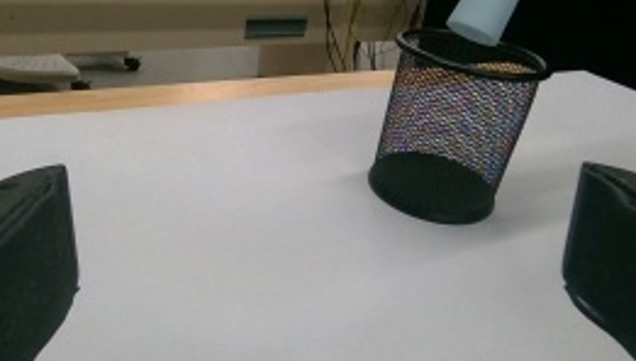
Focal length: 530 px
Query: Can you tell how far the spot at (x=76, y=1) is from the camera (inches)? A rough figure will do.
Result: 50
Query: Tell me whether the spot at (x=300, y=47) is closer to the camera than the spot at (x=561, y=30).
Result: No.
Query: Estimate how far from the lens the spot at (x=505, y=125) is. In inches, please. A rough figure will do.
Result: 12
